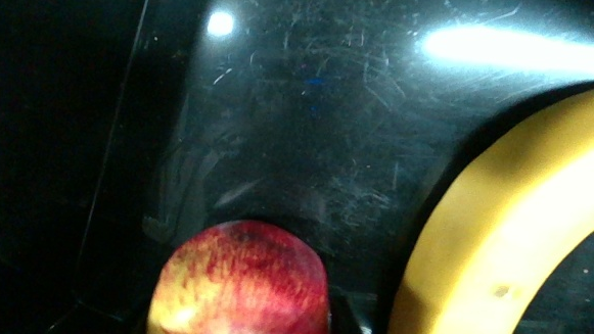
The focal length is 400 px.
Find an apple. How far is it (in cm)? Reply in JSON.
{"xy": [238, 324], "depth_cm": 12.0}
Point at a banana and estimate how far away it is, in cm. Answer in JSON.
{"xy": [515, 212], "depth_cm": 12.5}
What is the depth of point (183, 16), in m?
0.161
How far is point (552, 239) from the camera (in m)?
0.125
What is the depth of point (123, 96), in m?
0.173
